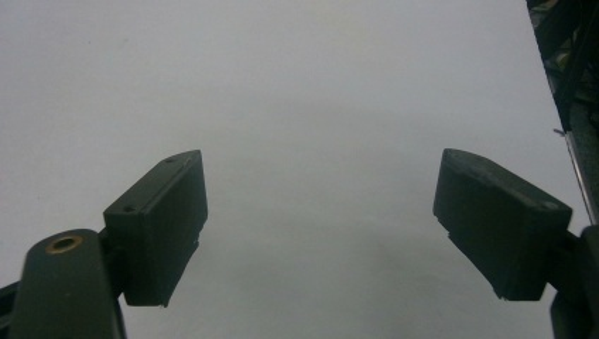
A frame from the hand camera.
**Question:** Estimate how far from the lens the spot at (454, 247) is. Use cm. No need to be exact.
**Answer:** 14 cm

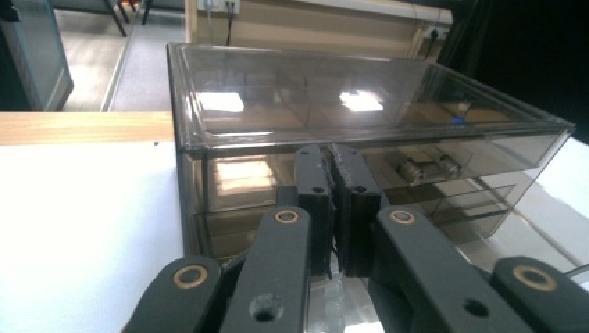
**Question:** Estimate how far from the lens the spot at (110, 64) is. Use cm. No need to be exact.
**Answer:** 218 cm

